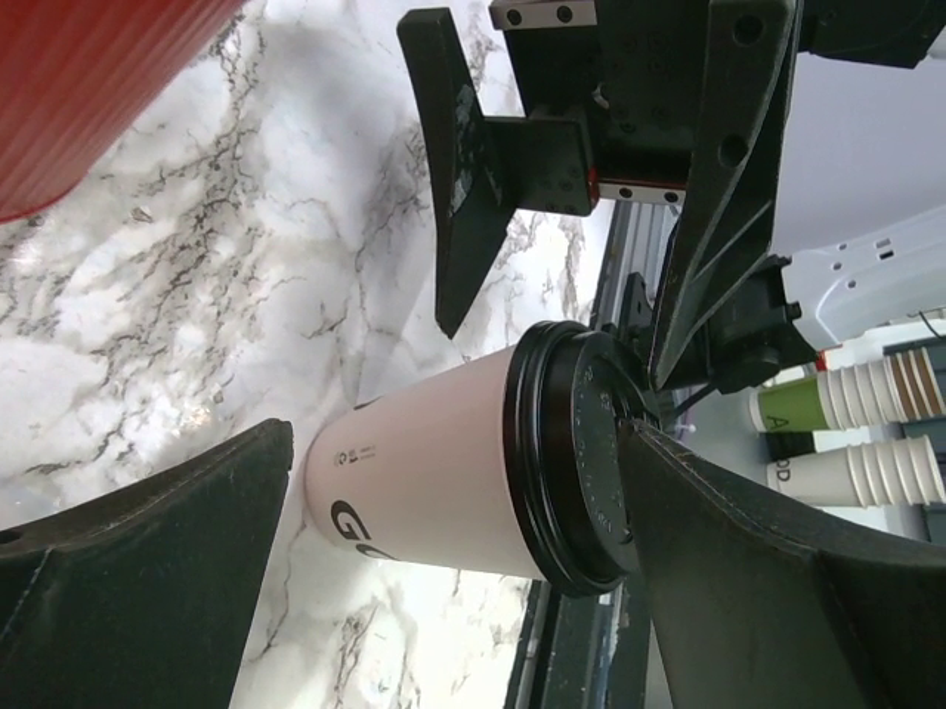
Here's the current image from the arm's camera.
Question: Looking at the gripper, is the red cup near x=83, y=62 off to its left or its right?
a) right b) left
Answer: b

Question: Looking at the gripper, is the black lid near x=569, y=390 off to its left or its right?
a) right b) left
Answer: a

Question: Quick one: depth of the red cup near x=83, y=62?
a) 21.1 cm b) 6.2 cm c) 11.4 cm
Answer: c

